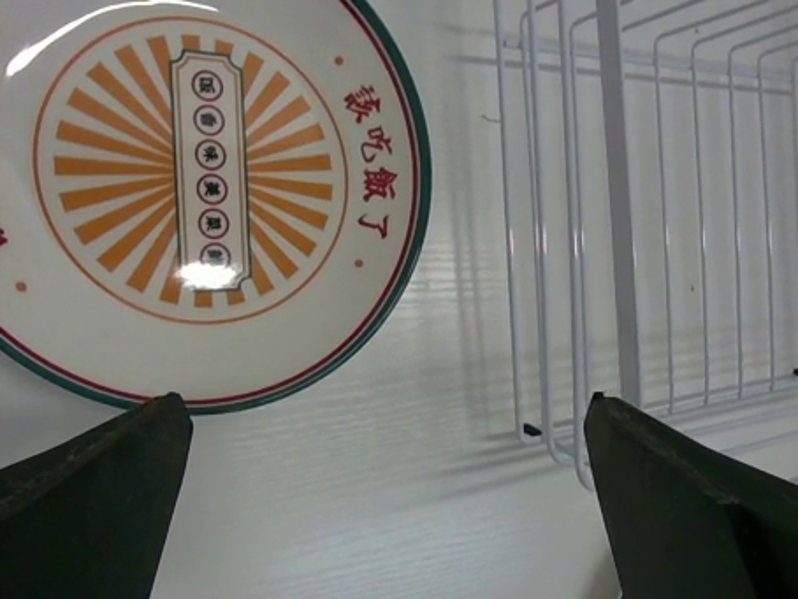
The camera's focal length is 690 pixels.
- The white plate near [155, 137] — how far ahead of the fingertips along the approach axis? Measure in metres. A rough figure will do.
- 0.15 metres ahead.
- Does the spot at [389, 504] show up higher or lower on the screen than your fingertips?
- The spot at [389, 504] is lower in the frame.
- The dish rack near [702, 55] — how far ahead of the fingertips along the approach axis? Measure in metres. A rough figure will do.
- 0.32 metres ahead.
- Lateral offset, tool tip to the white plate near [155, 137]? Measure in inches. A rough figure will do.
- 4 inches to the left or so.
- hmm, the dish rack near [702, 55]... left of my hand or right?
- Confirmed: right.
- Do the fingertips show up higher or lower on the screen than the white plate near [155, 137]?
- In the photo, the fingertips appear lower than the white plate near [155, 137].
